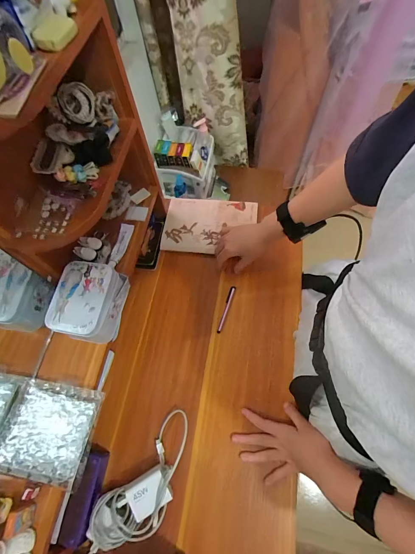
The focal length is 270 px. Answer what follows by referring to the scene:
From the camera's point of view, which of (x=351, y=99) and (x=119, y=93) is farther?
(x=351, y=99)

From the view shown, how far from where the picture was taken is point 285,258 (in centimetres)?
55.2

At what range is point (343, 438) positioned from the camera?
1.151 feet

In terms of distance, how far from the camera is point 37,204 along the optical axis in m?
0.374

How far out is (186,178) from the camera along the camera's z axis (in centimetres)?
86.3

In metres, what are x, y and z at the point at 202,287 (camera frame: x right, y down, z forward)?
(-0.010, 0.022, 0.588)

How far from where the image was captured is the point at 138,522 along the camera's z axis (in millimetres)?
390

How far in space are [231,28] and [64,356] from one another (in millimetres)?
814

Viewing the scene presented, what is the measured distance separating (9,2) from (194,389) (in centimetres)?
53.0

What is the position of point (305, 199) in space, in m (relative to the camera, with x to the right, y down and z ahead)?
(0.154, -0.121, 0.431)

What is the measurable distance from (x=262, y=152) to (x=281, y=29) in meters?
0.405

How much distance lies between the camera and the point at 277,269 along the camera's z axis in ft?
1.824

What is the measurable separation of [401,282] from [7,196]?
0.457m

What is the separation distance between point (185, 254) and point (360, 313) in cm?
40.2

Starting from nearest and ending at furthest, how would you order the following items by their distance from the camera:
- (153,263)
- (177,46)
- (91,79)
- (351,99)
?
(91,79) < (153,263) < (177,46) < (351,99)

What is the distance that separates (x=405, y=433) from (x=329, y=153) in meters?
1.330

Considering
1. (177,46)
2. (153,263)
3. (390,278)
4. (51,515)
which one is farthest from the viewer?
(177,46)

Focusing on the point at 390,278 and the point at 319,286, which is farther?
the point at 319,286

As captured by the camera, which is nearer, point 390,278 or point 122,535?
point 390,278

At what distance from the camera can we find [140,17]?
69.6cm

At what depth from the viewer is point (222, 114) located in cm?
85.8

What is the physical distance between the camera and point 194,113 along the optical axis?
87.2cm

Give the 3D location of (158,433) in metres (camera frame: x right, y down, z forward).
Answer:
(-0.085, 0.270, 0.473)
